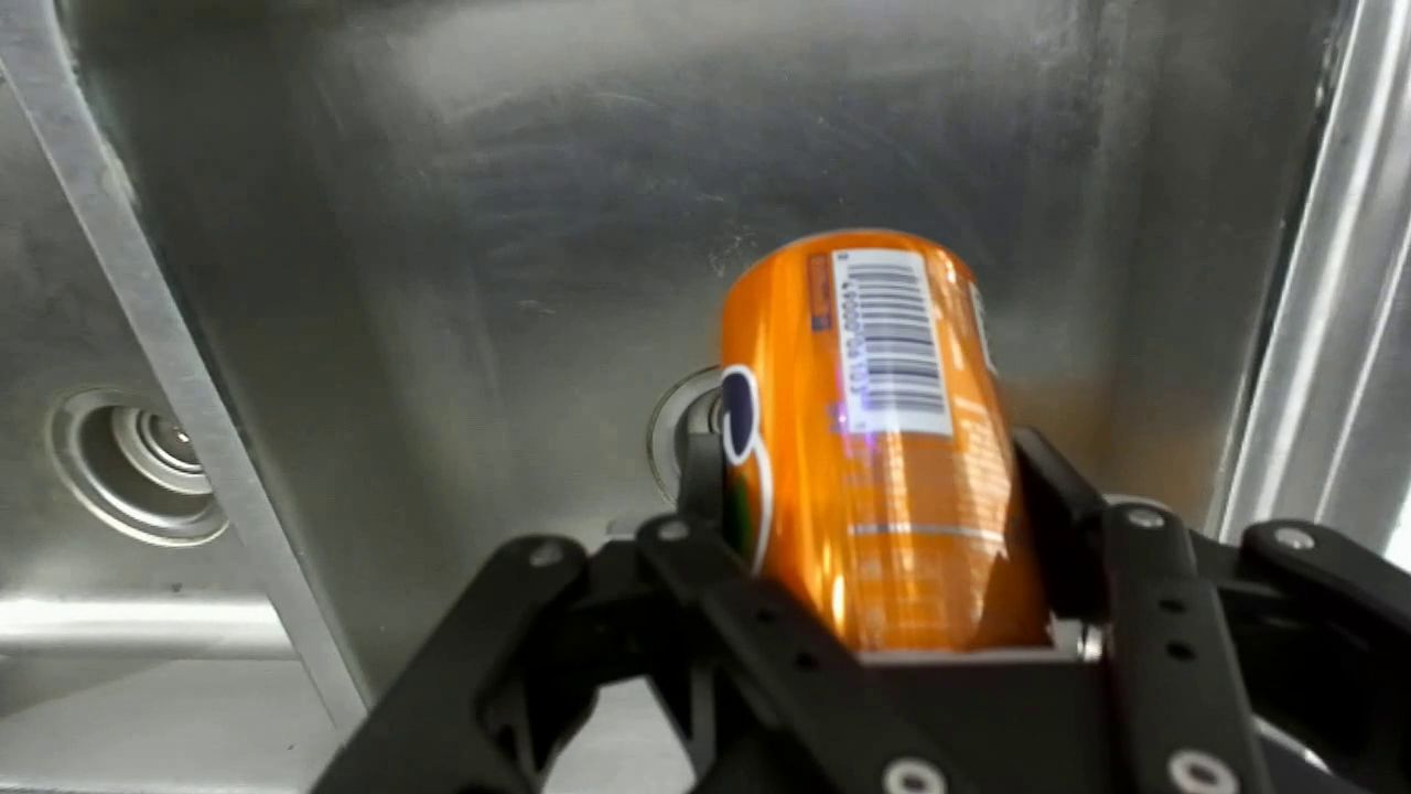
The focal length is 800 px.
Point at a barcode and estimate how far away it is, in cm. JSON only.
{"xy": [894, 373], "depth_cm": 14.1}
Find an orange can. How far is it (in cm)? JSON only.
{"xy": [874, 505], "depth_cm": 13.0}
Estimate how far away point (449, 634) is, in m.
0.100
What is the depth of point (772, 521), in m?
0.138
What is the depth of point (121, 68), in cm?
25.7
